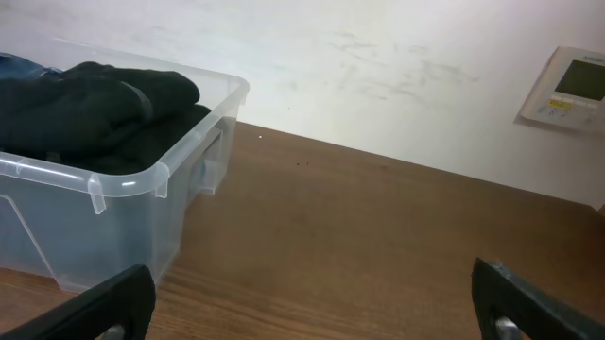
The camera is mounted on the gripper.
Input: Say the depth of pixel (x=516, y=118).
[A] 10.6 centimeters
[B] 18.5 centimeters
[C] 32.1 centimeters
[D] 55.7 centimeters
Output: D
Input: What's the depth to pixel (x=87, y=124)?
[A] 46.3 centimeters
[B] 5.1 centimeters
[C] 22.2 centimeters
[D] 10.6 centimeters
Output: C
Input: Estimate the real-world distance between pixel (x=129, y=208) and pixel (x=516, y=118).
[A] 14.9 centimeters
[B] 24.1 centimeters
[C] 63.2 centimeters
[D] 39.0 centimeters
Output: C
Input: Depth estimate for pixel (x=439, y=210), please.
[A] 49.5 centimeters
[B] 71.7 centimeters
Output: A
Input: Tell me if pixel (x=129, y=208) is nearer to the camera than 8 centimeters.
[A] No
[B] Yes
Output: A
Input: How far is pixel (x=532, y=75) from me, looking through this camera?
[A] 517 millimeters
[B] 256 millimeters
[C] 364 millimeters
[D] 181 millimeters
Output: A
